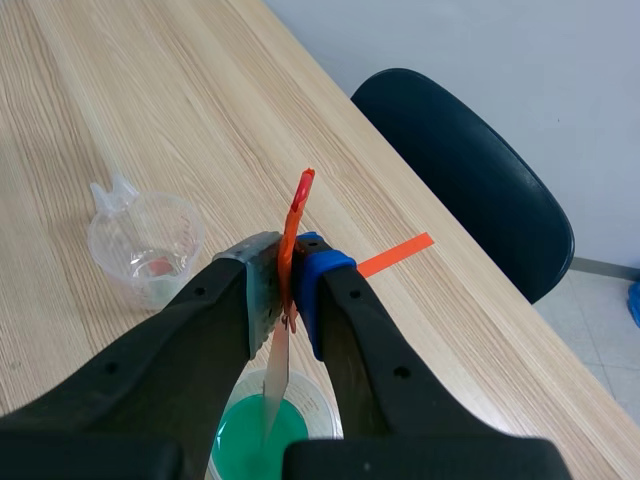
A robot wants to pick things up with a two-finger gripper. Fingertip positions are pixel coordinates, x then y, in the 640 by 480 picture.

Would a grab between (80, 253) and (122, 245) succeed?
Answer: Yes

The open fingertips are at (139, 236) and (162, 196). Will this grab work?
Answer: Yes

